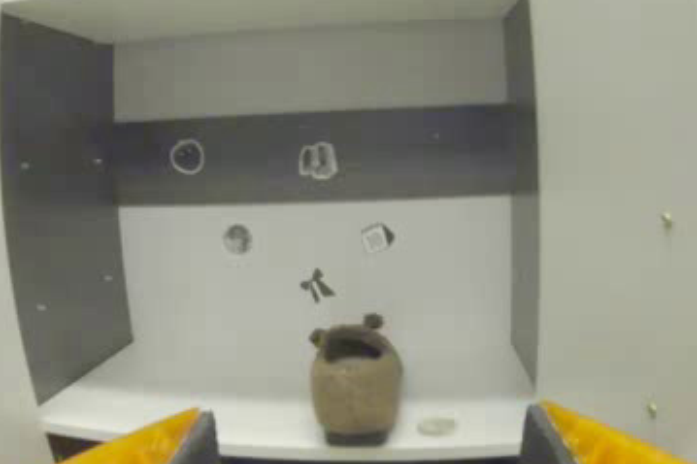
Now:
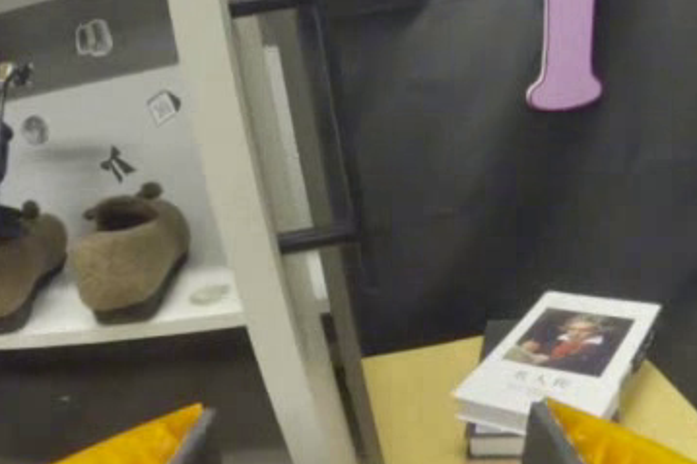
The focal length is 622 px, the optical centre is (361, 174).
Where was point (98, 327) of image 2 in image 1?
[324, 446]
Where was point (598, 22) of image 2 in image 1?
out of view
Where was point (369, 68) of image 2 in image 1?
hidden
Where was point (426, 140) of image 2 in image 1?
hidden
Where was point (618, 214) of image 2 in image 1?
out of view
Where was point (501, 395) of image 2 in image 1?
out of view
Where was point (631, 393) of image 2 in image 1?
out of view
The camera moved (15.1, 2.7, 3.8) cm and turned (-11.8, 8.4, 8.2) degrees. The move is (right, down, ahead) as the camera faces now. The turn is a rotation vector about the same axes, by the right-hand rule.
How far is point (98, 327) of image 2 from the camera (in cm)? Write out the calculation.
In image 1: (324, 446)
Lens distortion: too large to triangulate
Estimated depth ≈ 47.1 cm
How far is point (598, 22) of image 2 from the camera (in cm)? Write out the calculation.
In image 1: out of view, so can't triangulate
Estimated depth ≈ 98.7 cm
